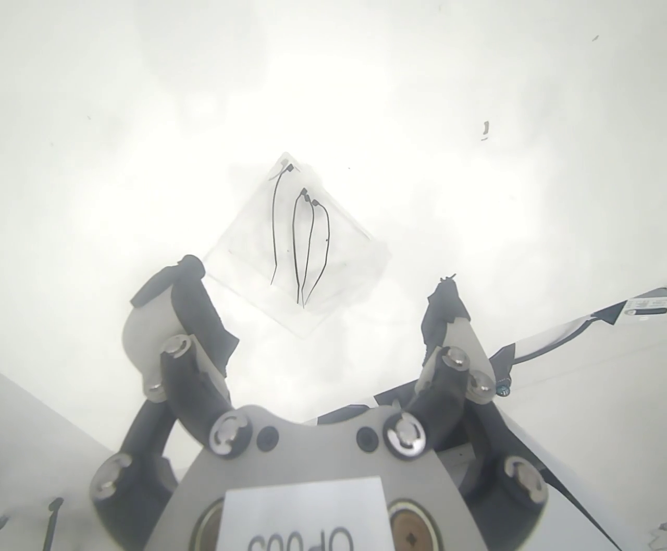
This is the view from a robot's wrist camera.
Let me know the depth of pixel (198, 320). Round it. 4 in
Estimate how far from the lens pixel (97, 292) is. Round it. 8 in
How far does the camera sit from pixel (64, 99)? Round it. 6 in
